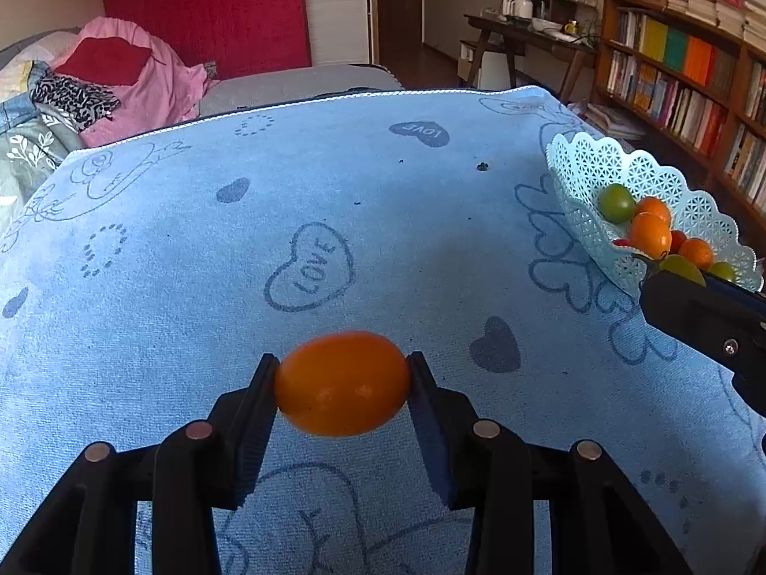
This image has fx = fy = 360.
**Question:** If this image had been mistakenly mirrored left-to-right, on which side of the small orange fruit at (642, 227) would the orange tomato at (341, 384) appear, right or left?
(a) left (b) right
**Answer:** (b) right

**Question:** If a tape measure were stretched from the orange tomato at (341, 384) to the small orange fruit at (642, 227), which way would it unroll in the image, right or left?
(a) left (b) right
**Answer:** (b) right

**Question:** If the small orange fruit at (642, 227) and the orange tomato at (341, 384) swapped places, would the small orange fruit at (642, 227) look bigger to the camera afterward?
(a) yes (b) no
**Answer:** (a) yes

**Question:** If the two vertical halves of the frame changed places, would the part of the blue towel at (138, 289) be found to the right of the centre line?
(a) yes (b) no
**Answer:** (a) yes

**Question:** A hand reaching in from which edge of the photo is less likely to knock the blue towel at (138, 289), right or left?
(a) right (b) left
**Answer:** (a) right

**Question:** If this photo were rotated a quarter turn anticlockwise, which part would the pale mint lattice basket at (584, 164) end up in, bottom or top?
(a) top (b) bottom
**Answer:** (a) top

